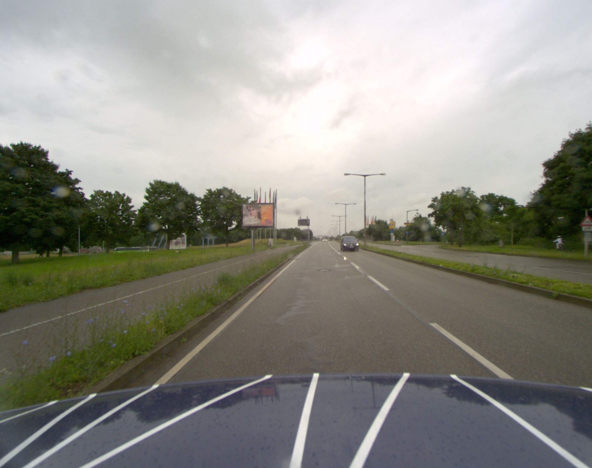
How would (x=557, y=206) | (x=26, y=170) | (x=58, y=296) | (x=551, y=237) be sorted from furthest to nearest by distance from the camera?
(x=26, y=170) > (x=551, y=237) > (x=557, y=206) > (x=58, y=296)

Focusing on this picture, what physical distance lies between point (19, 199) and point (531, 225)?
206 feet

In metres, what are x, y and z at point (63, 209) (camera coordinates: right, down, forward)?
(-28.08, -2.90, 35.06)

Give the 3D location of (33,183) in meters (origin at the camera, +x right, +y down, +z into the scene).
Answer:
(-30.53, -5.85, 34.12)

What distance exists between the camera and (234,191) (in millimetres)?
59859

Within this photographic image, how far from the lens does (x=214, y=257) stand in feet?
65.7

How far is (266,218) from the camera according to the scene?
3077cm

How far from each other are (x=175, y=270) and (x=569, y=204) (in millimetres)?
33340

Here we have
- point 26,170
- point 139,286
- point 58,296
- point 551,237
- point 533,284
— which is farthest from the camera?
point 26,170

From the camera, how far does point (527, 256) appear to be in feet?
68.7

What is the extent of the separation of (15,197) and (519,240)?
6192 centimetres

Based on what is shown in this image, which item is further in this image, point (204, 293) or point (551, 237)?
point (551, 237)

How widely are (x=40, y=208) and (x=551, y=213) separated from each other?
5541 centimetres

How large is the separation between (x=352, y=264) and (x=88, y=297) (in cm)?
1252

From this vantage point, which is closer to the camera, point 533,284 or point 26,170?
point 533,284

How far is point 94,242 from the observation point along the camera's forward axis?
57251 mm

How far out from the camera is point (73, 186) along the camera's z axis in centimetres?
4054

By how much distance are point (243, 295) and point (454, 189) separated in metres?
40.5

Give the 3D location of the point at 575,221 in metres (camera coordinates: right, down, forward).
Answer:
(32.92, -1.51, 28.86)

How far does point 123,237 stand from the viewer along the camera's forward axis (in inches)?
2291

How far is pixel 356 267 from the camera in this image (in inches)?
575

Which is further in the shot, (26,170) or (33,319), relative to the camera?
(26,170)

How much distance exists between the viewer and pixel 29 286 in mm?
8860
